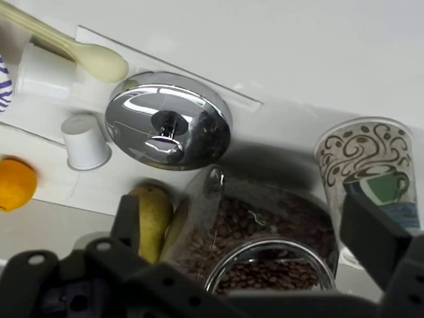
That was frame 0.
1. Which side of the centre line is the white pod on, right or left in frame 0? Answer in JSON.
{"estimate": "left"}
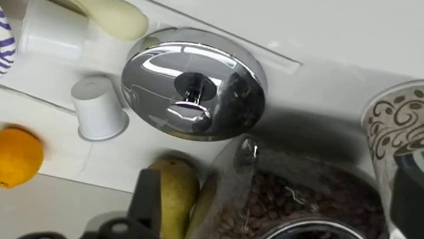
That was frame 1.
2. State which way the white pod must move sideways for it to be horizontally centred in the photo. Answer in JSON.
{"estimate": "right"}
